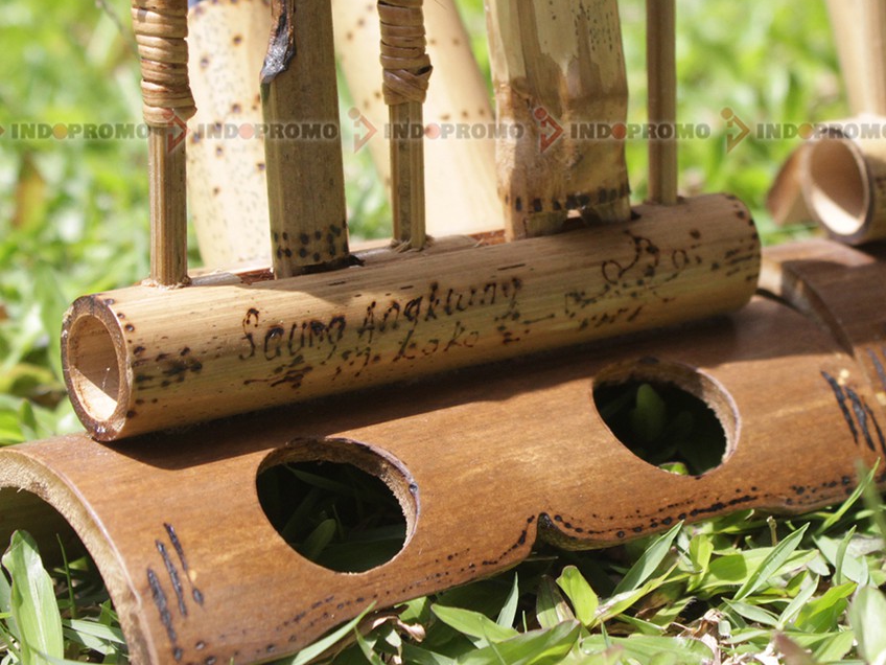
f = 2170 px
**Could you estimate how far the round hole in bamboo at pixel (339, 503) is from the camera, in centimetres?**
39.6 centimetres

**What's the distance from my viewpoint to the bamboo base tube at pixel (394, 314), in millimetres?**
373 millimetres

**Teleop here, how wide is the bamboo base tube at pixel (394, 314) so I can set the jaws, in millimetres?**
22 millimetres

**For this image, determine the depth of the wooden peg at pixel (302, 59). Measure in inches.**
14.5 inches

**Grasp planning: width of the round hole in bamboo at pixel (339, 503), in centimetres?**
2.9 centimetres

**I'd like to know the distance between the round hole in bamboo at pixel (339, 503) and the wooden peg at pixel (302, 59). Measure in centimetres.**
8.5 centimetres

